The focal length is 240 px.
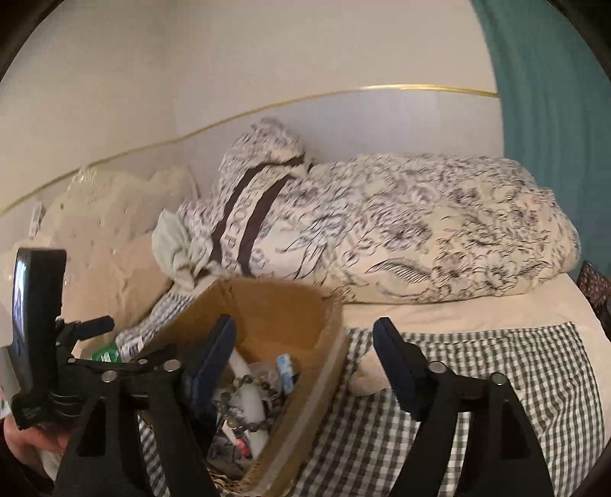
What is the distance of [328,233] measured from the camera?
49.9 cm

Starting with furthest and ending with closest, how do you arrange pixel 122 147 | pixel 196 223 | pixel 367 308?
1. pixel 122 147
2. pixel 196 223
3. pixel 367 308

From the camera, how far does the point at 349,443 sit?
243mm

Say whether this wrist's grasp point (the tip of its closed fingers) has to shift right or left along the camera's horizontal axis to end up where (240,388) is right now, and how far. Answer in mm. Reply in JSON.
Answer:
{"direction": "left", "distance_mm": 74}

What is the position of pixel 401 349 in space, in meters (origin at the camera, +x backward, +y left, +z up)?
(-0.095, -0.044, -0.042)

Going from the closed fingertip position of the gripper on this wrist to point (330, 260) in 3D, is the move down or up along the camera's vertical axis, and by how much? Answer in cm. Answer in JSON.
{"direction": "up", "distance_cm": 3.0}

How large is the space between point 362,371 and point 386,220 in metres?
0.314

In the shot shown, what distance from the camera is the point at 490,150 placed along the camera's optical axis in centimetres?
77.6

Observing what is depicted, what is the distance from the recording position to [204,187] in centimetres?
158.4

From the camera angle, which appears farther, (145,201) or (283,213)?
(145,201)

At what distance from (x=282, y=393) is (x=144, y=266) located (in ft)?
2.030

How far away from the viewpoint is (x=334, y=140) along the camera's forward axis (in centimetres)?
108.5

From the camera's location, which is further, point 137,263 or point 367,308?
point 137,263

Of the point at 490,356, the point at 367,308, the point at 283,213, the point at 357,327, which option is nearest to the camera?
the point at 490,356

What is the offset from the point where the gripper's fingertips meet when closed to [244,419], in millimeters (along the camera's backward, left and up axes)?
(-77, 66, -140)

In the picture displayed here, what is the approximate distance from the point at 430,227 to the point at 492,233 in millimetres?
165

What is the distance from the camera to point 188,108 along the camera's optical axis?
1.312 metres

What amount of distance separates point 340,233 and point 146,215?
129.7 cm

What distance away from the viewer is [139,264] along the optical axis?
62.9 cm

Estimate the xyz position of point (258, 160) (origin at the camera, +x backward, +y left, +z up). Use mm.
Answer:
(-700, 148, 308)

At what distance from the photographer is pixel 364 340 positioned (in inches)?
16.13

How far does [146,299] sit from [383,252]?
25.63 inches

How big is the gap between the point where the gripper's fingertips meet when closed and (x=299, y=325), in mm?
264

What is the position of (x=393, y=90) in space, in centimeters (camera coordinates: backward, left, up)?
(-84.6, -41.6, 77.9)

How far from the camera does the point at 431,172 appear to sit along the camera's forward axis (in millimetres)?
584

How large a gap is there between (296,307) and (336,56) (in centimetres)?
119.2

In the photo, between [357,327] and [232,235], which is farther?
[232,235]
